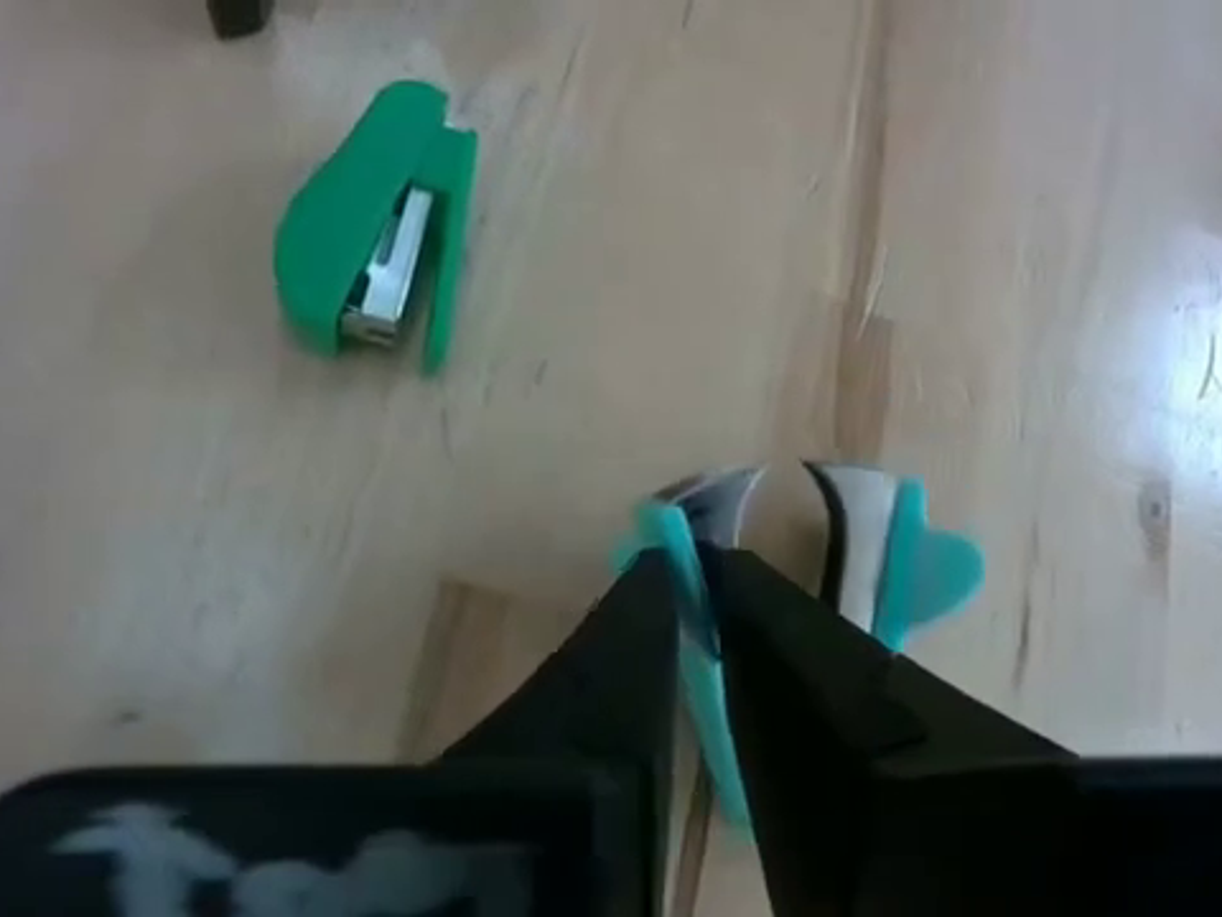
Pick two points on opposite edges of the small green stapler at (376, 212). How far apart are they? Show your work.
True span ≈ 3.6 cm
Endpoints: (354, 334), (400, 83)
Span in the image = √((400 − 354)² + (334 − 83)²) = 255 px
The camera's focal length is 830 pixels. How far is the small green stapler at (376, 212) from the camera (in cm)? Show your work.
Depth = focal length × true span ÷ span in the image = 830 × 3.6 ÷ 255 = 11.7 cm
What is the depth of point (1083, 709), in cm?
14.7
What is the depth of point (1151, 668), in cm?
15.3
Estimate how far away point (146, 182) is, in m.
0.120
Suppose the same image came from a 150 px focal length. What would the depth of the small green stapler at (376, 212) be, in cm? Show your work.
Depth = focal length × true span ÷ span in the image = 150 × 3.6 ÷ 255 = 2.1 cm
